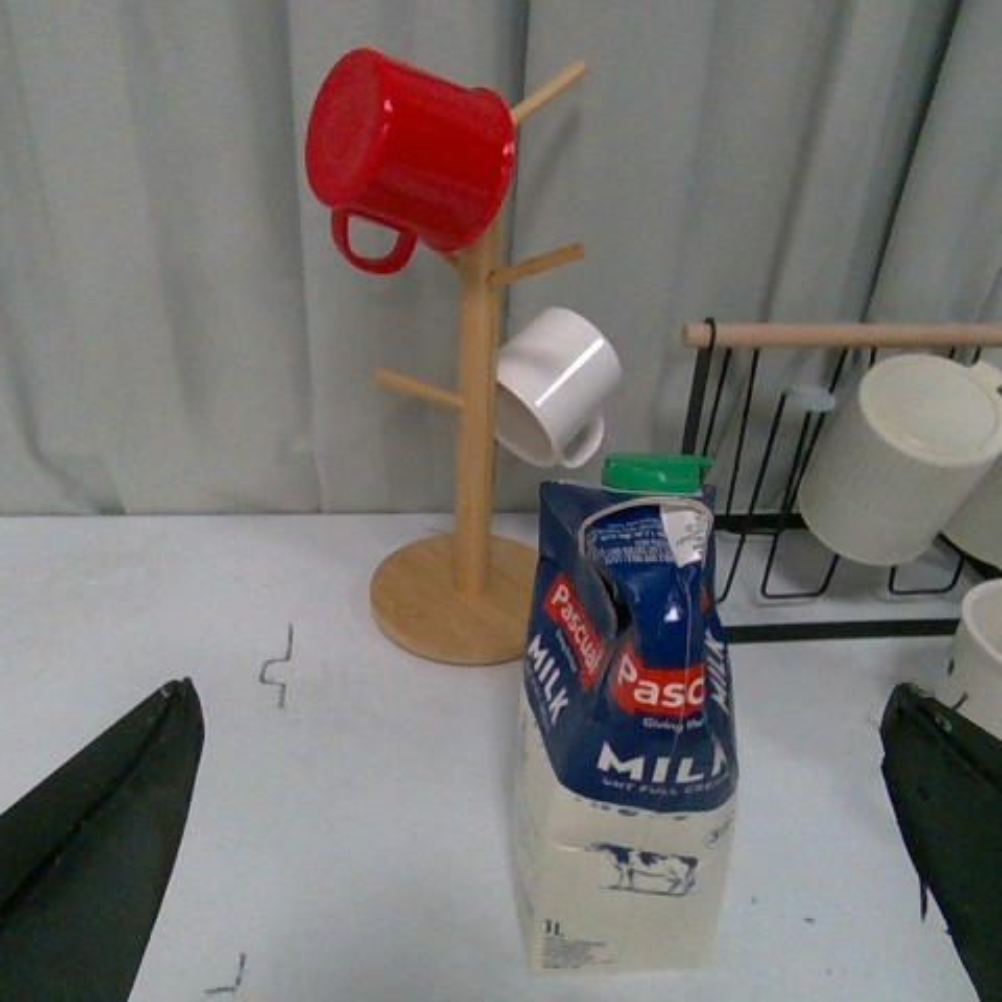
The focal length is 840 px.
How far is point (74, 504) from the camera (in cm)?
60.1
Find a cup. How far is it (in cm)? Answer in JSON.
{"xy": [406, 151], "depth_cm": 33.6}
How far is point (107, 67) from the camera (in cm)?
42.2
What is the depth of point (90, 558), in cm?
56.6
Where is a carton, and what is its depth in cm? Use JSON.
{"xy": [625, 756], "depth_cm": 24.5}
